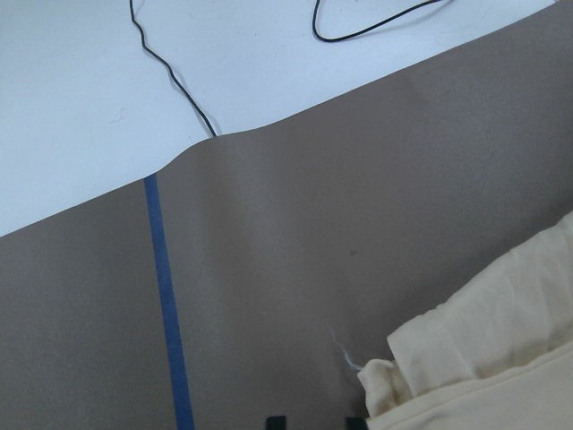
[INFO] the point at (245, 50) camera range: 0.509 meters
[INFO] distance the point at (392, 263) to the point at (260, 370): 0.097 meters
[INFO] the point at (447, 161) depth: 0.259 meters
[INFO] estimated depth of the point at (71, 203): 0.471 meters
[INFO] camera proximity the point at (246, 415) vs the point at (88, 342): The point at (246, 415)
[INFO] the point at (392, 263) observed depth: 0.241 meters
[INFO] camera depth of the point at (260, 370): 0.234 meters
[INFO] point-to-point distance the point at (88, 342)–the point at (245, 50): 0.380 meters
